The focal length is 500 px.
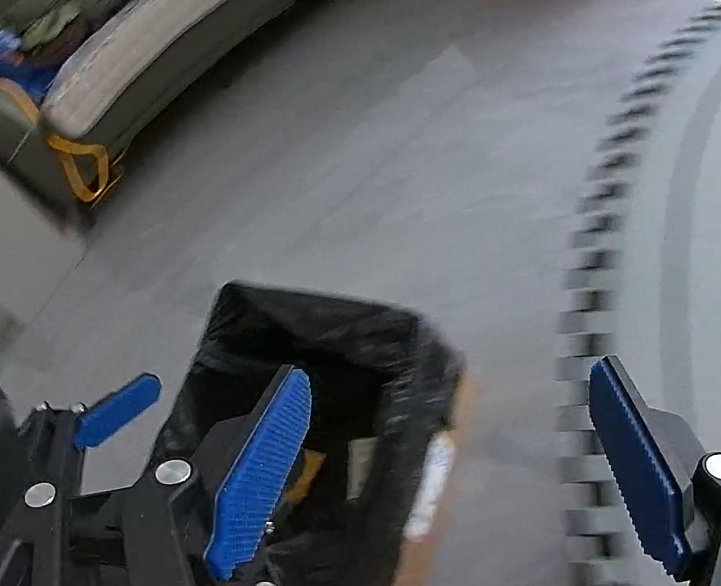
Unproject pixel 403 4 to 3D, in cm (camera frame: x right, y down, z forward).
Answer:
(10.2, -87.6, 133.3)

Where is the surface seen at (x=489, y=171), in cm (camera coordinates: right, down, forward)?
(22.9, -21.7, 85.3)

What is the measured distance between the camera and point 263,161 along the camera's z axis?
1.190 metres

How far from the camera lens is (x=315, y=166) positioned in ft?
3.567

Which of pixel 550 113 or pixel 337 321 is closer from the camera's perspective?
pixel 337 321

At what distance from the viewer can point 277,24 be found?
5.370ft

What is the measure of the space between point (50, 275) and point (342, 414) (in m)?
1.221

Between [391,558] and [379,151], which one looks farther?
[379,151]

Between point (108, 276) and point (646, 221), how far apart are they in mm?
1352

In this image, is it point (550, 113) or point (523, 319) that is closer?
point (523, 319)

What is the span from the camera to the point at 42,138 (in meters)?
1.175

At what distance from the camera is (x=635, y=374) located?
0.646 ft

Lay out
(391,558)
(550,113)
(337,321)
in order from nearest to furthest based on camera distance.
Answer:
1. (391,558)
2. (337,321)
3. (550,113)

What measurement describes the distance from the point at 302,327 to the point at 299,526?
276mm

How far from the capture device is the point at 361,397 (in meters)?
0.633

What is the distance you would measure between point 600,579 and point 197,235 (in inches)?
44.93

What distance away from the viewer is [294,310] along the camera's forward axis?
596 mm

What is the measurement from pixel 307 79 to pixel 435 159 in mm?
599

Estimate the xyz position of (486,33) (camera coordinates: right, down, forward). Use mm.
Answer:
(296, -642, 1081)

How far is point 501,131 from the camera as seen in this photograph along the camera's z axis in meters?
0.891

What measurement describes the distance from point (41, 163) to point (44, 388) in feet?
2.065

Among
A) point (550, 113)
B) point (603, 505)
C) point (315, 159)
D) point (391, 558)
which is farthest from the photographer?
point (315, 159)

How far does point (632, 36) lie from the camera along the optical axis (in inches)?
34.09
